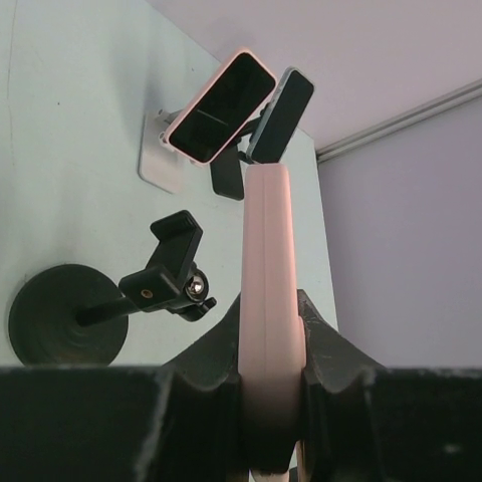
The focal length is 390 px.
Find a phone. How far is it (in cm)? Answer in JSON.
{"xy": [211, 121], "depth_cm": 48.9}
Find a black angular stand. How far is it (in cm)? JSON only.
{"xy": [61, 310], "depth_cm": 36.2}
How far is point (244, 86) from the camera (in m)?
0.476
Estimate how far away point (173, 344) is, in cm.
47.5
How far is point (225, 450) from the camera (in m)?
0.063
